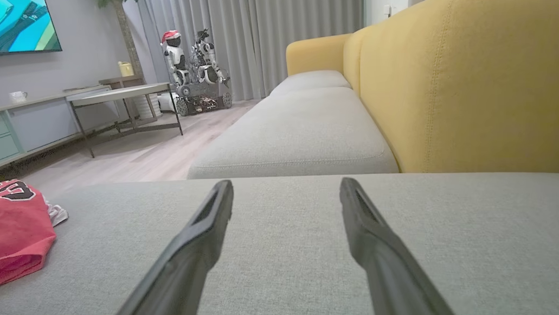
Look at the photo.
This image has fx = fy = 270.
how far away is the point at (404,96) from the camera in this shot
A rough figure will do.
Roughly 63 centimetres.
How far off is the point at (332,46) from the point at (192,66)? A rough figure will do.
I'd say 188 centimetres.
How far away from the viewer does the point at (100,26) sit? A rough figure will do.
296 centimetres, roughly.
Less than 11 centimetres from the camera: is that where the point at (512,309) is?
No.
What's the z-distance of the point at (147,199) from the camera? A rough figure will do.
Depth: 47 centimetres.
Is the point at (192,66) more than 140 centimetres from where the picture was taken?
Yes.
